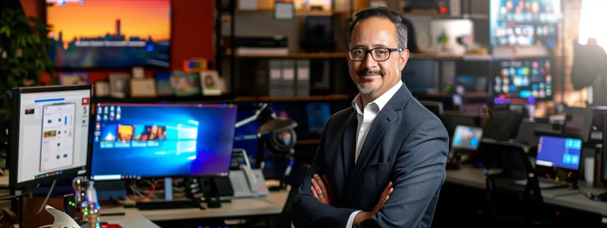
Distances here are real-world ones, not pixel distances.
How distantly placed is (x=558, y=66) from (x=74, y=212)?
689 cm

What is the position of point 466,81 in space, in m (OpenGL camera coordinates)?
(1.73, 0.35, -7.32)

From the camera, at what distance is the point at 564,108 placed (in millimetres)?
7551

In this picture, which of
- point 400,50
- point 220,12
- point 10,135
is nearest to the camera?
point 400,50

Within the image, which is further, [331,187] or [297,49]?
[297,49]

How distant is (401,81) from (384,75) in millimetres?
137

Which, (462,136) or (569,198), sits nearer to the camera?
(569,198)

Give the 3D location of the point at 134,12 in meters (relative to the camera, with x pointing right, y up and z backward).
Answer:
(-1.60, 0.96, -6.55)

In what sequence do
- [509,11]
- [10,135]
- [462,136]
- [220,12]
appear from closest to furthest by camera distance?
[10,135]
[462,136]
[220,12]
[509,11]

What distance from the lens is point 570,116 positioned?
4.70 metres

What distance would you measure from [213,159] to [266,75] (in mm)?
3056

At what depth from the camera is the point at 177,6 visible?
6.78 meters

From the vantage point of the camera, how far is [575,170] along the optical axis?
4.36m

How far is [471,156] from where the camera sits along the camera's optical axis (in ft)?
17.8

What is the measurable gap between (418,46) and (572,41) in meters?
2.21

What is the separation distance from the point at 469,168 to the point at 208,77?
8.22 ft

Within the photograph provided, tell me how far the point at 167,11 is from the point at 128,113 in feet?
11.7

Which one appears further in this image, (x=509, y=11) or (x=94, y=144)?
(x=509, y=11)

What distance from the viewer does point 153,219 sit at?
3.17 m

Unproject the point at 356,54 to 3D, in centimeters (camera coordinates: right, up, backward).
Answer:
(16, 17, -202)

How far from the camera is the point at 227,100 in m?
3.61

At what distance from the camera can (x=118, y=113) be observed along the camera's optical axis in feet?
10.7

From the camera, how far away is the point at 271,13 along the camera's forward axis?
6.88 m
